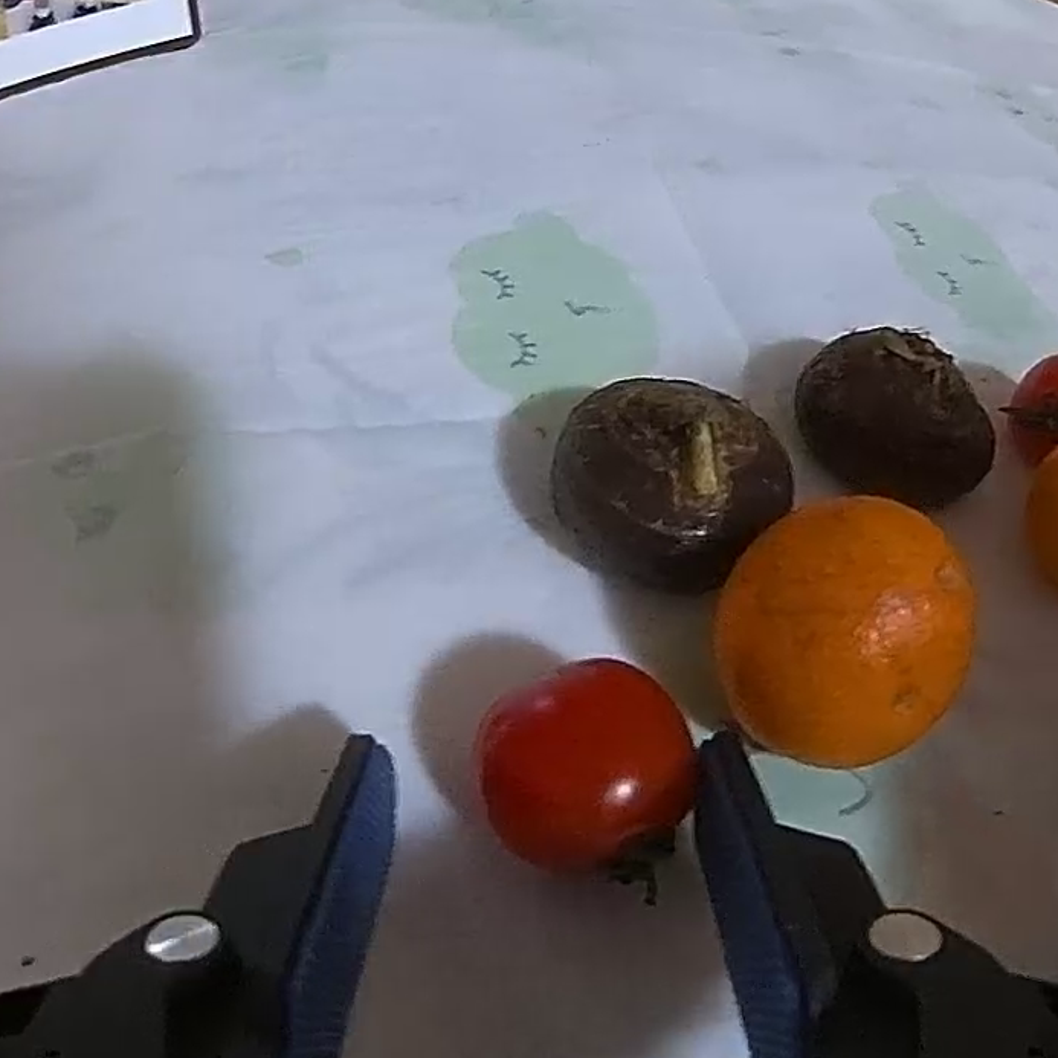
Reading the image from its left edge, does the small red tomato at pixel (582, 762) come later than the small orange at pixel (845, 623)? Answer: No.
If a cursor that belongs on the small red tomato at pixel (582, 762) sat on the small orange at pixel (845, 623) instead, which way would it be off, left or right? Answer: Right.
